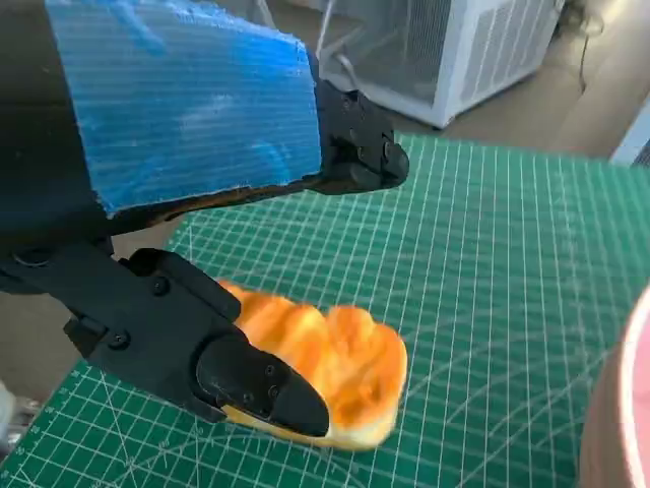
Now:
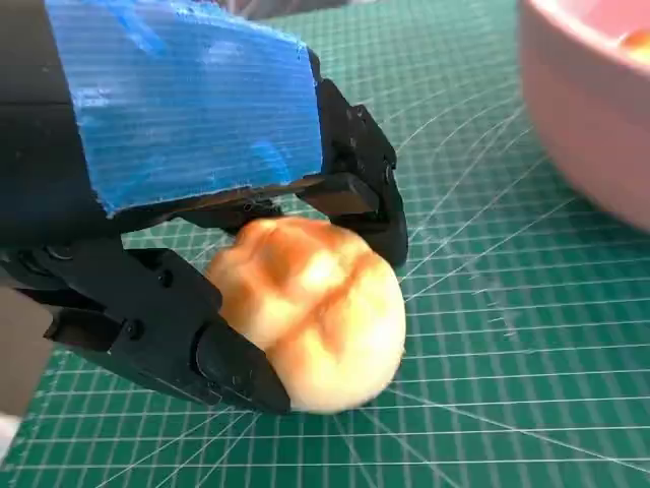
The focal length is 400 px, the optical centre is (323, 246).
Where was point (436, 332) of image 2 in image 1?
out of view
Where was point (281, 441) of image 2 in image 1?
out of view
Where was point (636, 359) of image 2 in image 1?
out of view
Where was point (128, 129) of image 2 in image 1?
on the gripper
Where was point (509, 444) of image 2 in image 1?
out of view
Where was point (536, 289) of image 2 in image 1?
out of view
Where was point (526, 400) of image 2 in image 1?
out of view
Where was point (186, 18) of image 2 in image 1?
on the gripper
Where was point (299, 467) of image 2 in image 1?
out of view
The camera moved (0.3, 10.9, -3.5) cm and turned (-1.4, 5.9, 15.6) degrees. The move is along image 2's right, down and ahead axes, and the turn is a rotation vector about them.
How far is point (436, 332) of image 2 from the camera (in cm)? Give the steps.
Same point in image 1: out of view, so can't triangulate
Depth by eye ≈ 16.9 cm
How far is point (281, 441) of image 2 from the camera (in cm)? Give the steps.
Same point in image 1: out of view, so can't triangulate
Depth by eye ≈ 15.2 cm
